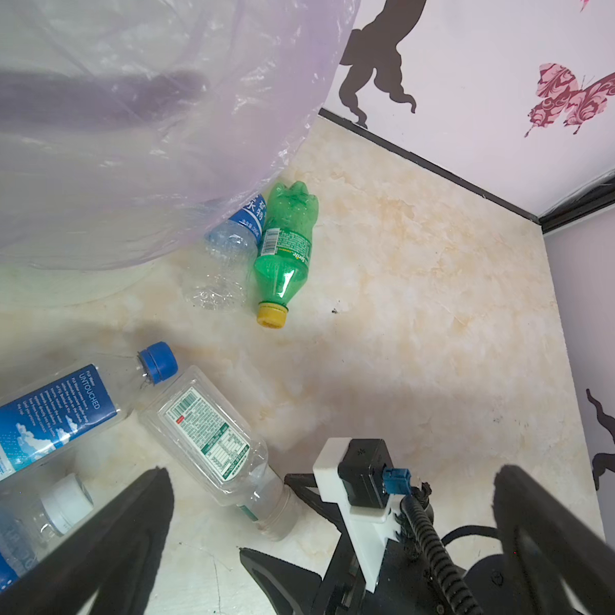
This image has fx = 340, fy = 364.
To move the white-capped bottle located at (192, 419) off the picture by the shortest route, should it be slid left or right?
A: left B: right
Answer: A
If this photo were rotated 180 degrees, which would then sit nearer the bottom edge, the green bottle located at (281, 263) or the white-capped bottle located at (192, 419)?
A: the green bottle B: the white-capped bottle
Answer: A
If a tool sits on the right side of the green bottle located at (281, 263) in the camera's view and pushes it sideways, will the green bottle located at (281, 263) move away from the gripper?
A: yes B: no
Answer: A
